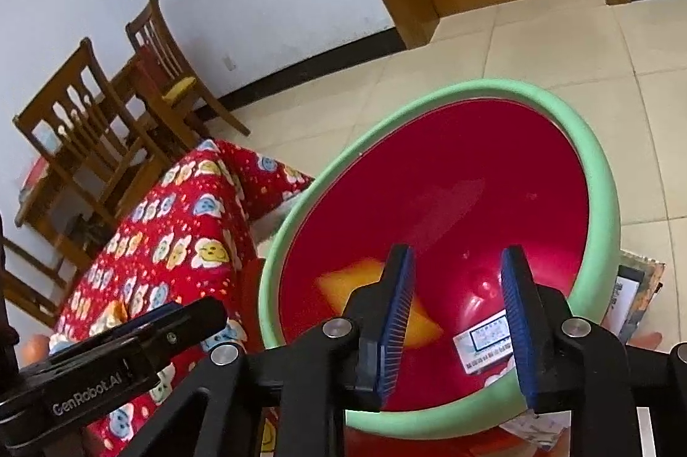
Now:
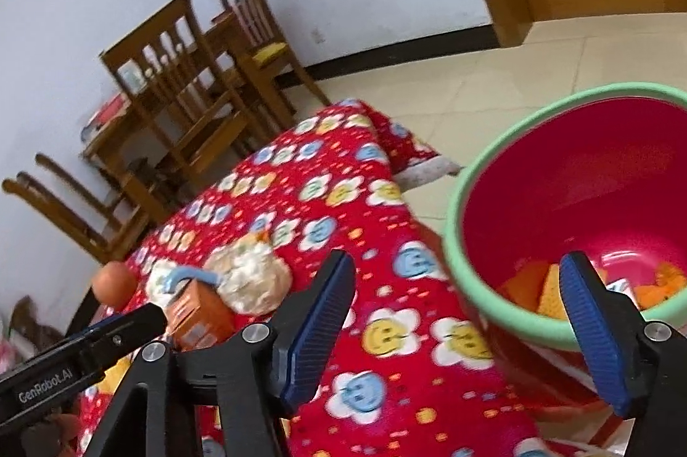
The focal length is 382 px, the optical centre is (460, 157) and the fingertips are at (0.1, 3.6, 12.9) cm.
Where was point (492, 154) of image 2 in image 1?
[318, 190]
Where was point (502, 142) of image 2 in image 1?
[329, 175]
